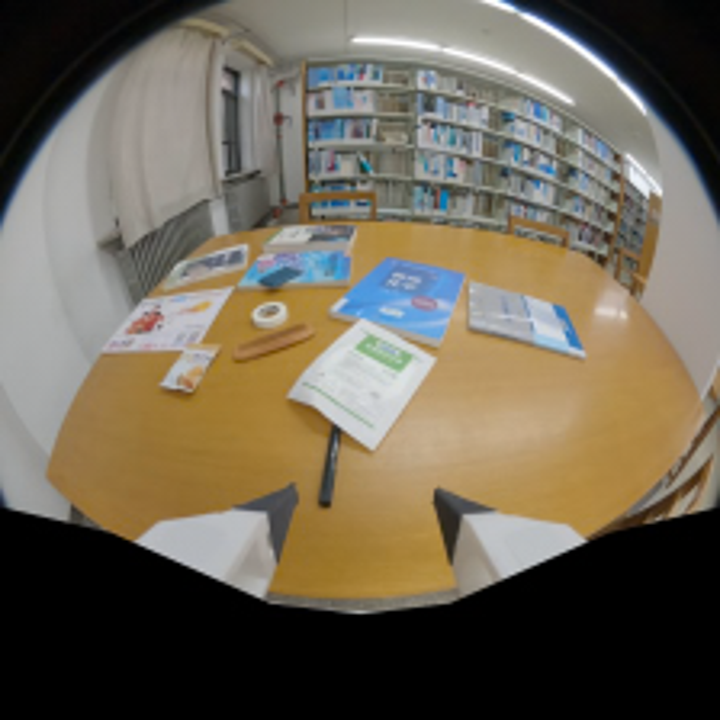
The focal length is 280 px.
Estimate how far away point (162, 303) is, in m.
0.563
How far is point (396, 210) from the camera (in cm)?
240.6
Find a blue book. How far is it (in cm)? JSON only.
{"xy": [416, 300], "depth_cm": 51.4}
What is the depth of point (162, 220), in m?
1.242
